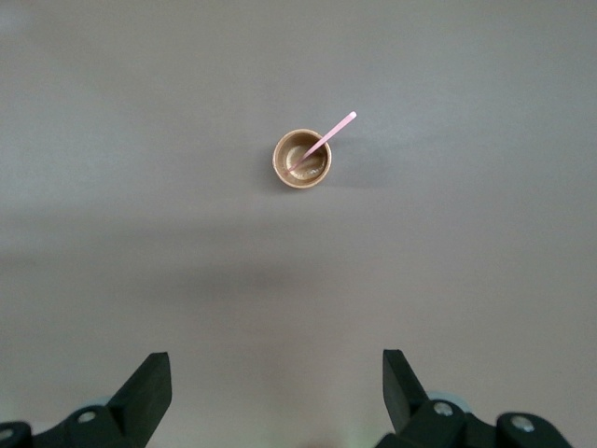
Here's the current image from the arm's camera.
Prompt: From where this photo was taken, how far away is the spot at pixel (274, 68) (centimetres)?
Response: 60.3

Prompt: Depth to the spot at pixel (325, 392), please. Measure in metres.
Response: 0.696

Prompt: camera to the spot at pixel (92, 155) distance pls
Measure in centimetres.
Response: 64.9

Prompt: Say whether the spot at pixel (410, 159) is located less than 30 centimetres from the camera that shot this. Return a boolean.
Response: False

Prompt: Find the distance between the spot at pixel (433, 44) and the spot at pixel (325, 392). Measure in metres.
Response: 0.649

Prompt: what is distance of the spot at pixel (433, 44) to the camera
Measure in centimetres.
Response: 58.0

